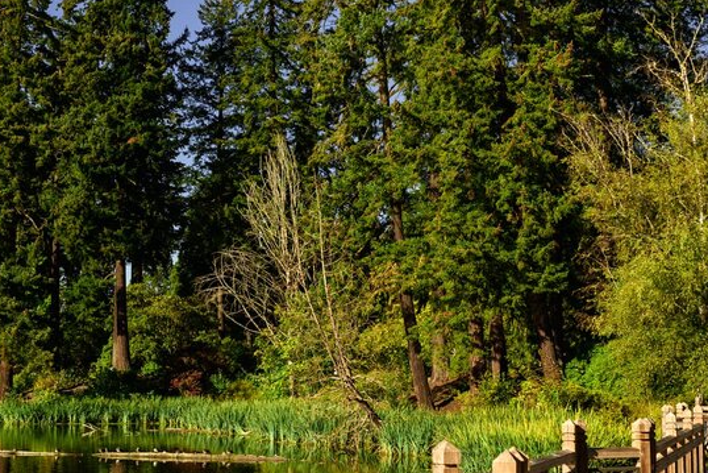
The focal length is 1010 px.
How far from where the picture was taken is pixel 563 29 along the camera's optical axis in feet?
114

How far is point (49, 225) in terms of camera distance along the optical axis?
4838 centimetres

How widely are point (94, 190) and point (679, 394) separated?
2794 centimetres

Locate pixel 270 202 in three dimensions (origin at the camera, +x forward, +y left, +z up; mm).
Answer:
(34305, 2859, 1173)

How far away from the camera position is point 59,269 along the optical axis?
169 ft

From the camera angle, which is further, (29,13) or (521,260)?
(29,13)

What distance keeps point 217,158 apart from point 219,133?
4.53 feet

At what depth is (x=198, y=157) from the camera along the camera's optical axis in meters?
54.8

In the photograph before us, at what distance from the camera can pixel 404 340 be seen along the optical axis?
37.6 m

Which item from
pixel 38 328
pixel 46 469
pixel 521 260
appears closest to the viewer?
pixel 46 469

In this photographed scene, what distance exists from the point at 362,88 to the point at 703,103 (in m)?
12.8

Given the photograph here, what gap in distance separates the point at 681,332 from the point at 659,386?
7.24 feet

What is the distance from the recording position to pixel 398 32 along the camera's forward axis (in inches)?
1471

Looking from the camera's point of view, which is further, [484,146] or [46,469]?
[484,146]

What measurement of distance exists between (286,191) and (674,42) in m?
14.3

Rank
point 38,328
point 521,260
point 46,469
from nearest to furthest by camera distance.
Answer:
point 46,469
point 521,260
point 38,328

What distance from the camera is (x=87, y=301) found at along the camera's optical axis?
1881 inches

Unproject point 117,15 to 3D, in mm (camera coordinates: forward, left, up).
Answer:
(49180, 11615, 10871)

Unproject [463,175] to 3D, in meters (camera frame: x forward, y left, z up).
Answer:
(34.27, -3.74, 2.07)

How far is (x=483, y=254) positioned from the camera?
108 ft

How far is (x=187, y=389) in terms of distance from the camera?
145 ft

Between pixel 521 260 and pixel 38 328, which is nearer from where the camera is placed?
pixel 521 260

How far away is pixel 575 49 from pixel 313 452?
57.8 feet
